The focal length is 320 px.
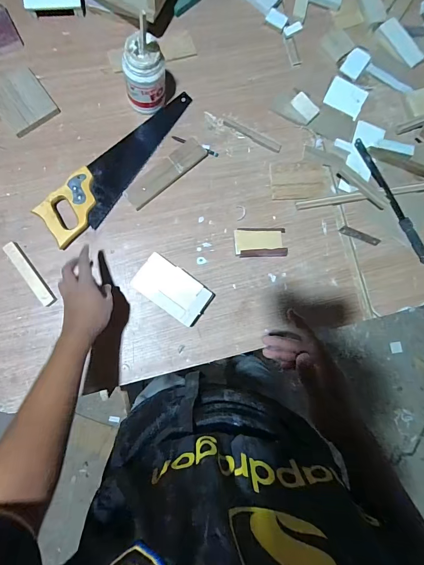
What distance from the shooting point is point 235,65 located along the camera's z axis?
705mm

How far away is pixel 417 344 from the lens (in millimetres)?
1491

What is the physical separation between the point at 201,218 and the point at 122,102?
0.966 ft

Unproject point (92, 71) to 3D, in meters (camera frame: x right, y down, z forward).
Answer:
(-0.253, -0.444, 0.659)

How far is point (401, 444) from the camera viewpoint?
147.4cm

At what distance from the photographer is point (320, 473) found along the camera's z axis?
326mm

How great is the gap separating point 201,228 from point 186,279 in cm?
12.3

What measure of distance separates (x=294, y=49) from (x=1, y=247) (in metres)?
0.748

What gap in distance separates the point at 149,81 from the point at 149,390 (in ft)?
1.899

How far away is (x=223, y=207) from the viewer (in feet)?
2.215

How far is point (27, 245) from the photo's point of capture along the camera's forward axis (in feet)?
2.008

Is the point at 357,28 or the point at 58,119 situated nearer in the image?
the point at 58,119

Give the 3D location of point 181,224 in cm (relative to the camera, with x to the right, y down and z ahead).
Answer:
(-6.4, -11.9, 66.1)

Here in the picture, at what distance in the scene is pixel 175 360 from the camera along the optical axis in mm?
637

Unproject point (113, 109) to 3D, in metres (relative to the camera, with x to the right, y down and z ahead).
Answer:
(-0.208, -0.362, 0.658)

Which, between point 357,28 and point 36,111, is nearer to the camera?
point 36,111

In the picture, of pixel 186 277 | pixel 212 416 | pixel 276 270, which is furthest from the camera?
pixel 276 270

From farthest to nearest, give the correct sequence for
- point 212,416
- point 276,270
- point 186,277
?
1. point 276,270
2. point 186,277
3. point 212,416

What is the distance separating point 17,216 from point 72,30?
41.3 cm

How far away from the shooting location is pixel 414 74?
2.455ft

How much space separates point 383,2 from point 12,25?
0.815 meters

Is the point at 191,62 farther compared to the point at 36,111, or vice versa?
the point at 191,62

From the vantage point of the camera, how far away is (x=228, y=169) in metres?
0.684
